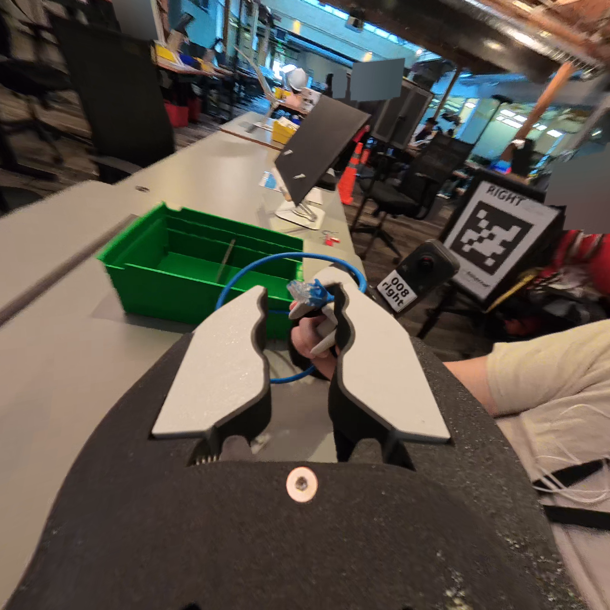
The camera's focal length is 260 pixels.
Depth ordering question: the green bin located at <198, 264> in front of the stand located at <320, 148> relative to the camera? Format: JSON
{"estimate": true}
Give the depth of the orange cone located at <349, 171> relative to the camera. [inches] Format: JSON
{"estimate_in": 131.5}
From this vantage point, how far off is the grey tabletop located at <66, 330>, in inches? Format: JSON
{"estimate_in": 13.8}
